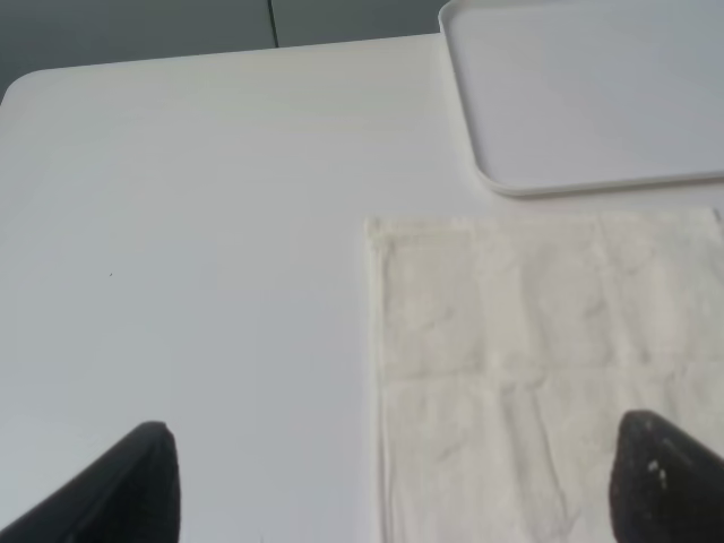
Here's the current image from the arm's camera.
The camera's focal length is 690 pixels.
Question: Give the pixel coordinates of a cream towel.
Answer: (543, 375)

Question: Estimate the real-world distance between point (194, 214) and point (561, 206). Give it in meters. Tell me briefly.
Answer: approx 0.279 meters

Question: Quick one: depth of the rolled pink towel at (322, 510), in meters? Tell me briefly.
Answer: There isn't a rolled pink towel in this view.

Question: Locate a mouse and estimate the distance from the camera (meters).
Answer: This image doesn't seem to have a mouse in it.

Question: Determine the additional camera distance of the tray at (588, 102) over point (493, 284). Give it in meters. Tell me briefly.
Answer: 0.116 meters.

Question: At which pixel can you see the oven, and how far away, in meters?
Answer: I don't see an oven.

